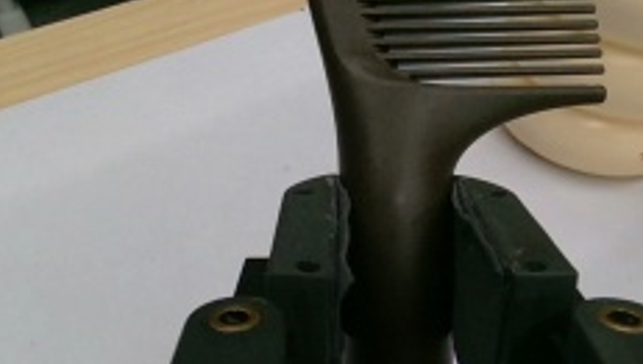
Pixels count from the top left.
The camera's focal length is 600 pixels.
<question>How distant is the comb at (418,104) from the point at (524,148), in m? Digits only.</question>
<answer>0.20</answer>
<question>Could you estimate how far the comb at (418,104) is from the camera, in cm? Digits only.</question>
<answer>10</answer>
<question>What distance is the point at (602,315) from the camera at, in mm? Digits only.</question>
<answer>71</answer>
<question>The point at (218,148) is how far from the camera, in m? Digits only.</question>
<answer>0.28</answer>
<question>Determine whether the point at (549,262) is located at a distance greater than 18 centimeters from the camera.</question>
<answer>No</answer>
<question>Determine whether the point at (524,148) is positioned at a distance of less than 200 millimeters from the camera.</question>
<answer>No</answer>
